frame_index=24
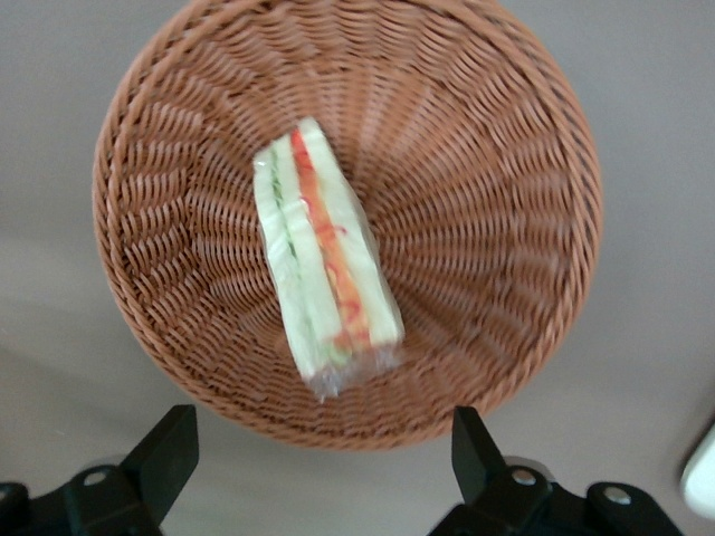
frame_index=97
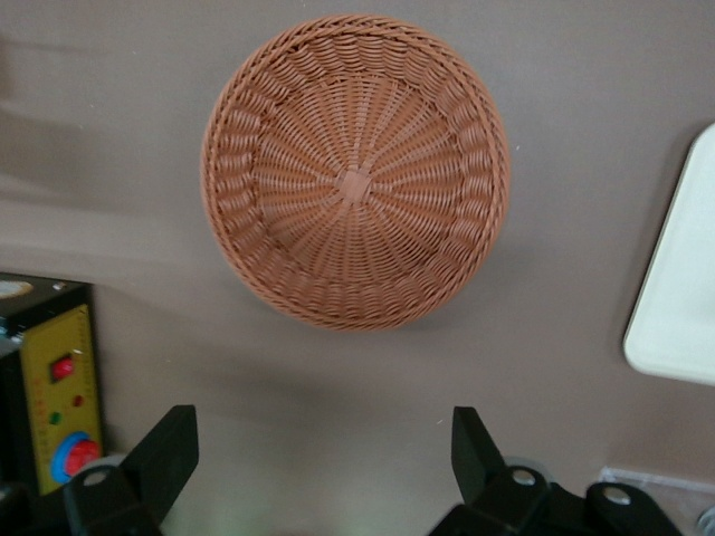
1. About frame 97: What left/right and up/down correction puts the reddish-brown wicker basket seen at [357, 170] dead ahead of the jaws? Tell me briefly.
Correction is 10 millimeters right and 111 millimeters up.
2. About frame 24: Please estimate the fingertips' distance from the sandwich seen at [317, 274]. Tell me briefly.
I'd put it at 65 millimeters.
